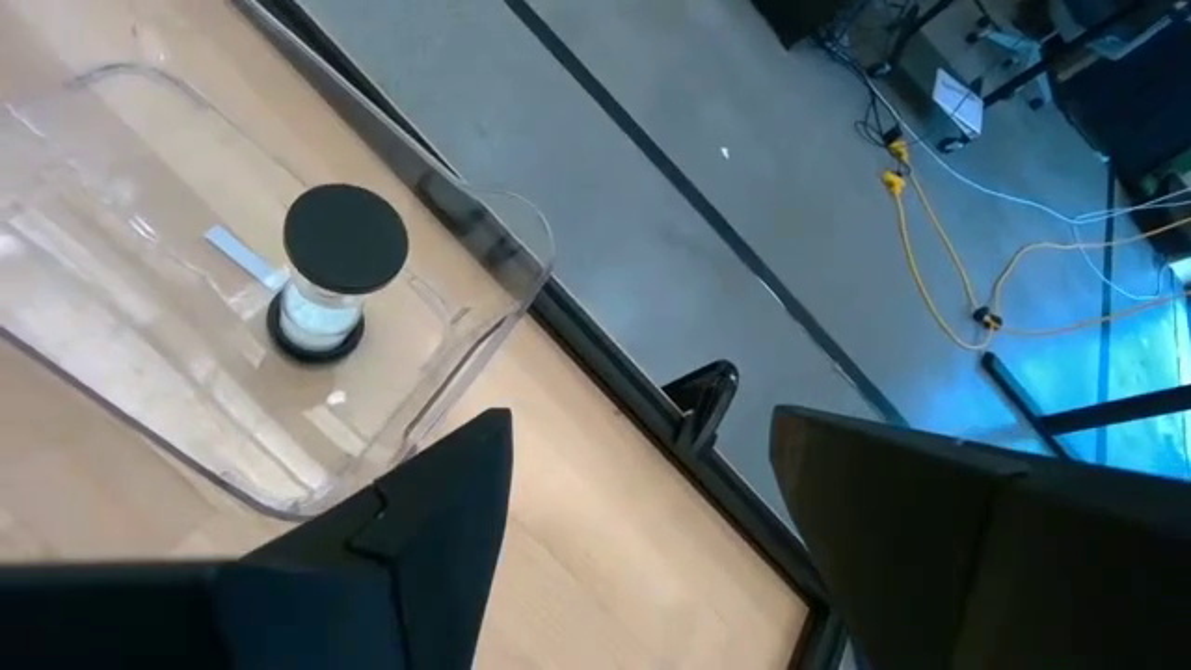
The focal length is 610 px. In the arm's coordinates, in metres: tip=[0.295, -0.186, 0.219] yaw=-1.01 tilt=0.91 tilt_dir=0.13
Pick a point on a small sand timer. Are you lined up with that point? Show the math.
Small sand timer: pixel (345, 229)
Spot straight below the gripper: (389, 548)
Gap right in the picture ≈ -0.053 m
Gap up in the picture ≈ 0.108 m
Picture right, in the arm's axes = (cos(yaw), sin(yaw)) = (cos(-1.01), sin(-1.01)) = (0.532, -0.847)
Picture up, in the arm's axes = (-sin(yaw), cos(yaw)) = (0.847, 0.532)
Move = gap right × picture right + gap up × picture up = -0.053 × (0.532, -0.847) + 0.108 × (0.847, 0.532) = (0.063, 0.102) m
Target = tip + move = (0.295, -0.186) + (0.063, 0.102) = (0.358, -0.084) m
Length of the move = √(0.063² + 0.102²) = 0.120 m
Lined up (within 0.02 m)? 0.120 ≥ 0.02, so no
